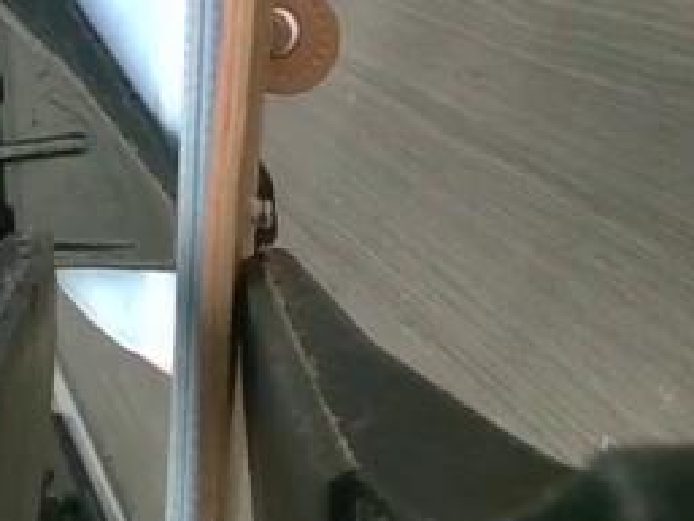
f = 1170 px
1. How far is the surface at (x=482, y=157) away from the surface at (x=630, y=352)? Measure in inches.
3.9 inches.
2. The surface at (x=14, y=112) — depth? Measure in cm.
23.4 centimeters.
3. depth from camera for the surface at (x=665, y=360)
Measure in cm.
31.9 centimeters.
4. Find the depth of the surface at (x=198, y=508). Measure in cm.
14.3 centimeters.
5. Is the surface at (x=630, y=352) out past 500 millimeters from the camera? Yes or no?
No.
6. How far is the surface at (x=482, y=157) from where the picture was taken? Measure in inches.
15.9 inches.
